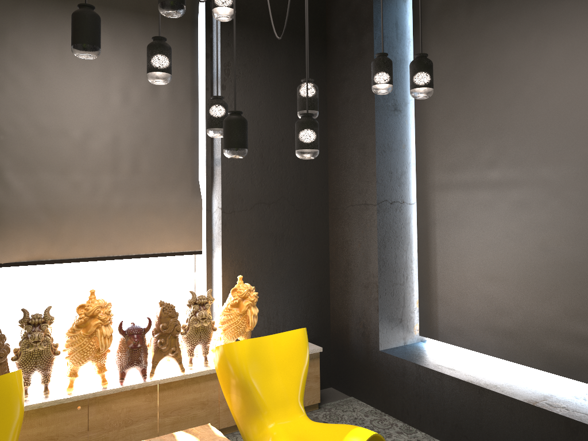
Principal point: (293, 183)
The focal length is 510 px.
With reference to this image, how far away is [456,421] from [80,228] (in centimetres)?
307

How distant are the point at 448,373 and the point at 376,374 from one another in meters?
0.77

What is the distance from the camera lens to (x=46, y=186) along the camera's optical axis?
374 cm

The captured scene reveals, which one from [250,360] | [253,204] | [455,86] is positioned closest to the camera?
[250,360]

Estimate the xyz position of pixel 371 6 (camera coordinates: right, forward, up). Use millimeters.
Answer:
(665, 4342, 1519)

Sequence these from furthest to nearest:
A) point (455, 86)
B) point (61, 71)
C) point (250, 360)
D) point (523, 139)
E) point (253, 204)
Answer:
1. point (253, 204)
2. point (455, 86)
3. point (61, 71)
4. point (523, 139)
5. point (250, 360)

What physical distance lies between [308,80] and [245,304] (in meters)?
1.78

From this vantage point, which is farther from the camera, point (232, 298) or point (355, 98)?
point (355, 98)

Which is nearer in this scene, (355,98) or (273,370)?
(273,370)

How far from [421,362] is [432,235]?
3.42ft

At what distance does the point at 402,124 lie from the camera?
4455mm

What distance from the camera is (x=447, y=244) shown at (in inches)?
164

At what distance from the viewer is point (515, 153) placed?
3642 mm

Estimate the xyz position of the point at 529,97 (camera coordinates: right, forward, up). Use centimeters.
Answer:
(165, 356, 61)

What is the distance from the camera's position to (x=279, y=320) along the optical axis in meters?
4.50

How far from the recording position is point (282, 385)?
322 centimetres

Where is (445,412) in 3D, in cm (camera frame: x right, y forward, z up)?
(108, 362, -163)

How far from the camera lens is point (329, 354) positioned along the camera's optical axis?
4.77 meters

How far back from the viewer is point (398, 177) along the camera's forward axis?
4403 millimetres

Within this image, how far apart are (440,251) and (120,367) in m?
2.60

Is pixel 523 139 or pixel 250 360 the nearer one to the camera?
pixel 250 360

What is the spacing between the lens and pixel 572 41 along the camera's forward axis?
3.31 m

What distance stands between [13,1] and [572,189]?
4.08 m
